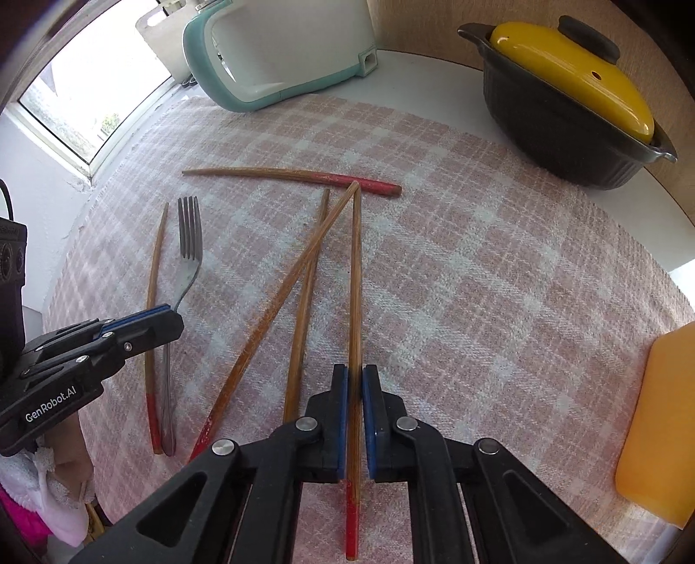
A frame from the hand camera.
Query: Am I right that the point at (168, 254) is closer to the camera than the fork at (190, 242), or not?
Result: No
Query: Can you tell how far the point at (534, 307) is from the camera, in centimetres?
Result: The point at (534, 307) sits about 12.2 centimetres away.
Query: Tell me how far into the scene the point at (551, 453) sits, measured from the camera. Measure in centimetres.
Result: The depth is 9.8 centimetres.
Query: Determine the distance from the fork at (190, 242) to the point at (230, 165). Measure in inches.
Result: I get 3.6 inches.
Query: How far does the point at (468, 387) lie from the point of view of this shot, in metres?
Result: That's 0.120 metres.
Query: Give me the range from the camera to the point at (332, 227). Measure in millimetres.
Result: That's 158 millimetres.
